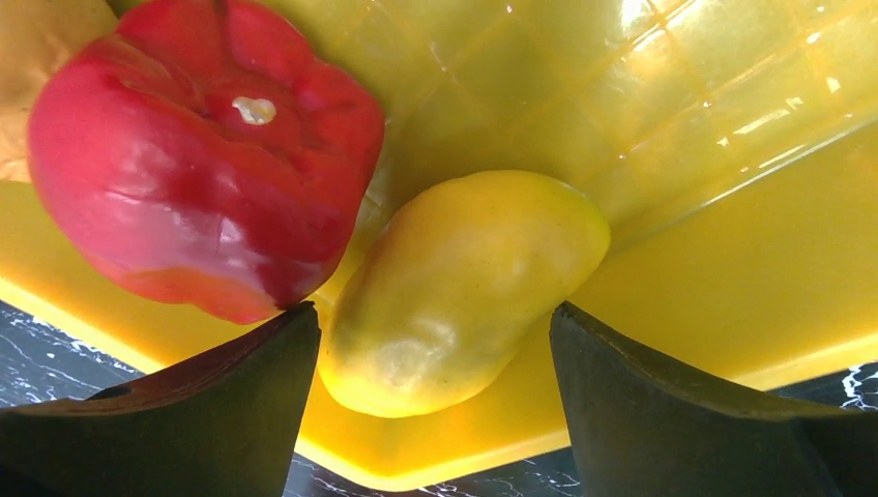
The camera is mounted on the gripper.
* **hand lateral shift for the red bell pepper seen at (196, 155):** 48 millimeters left
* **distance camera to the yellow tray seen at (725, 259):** 127 millimeters
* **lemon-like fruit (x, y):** (467, 280)
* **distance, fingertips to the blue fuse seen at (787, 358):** not visible
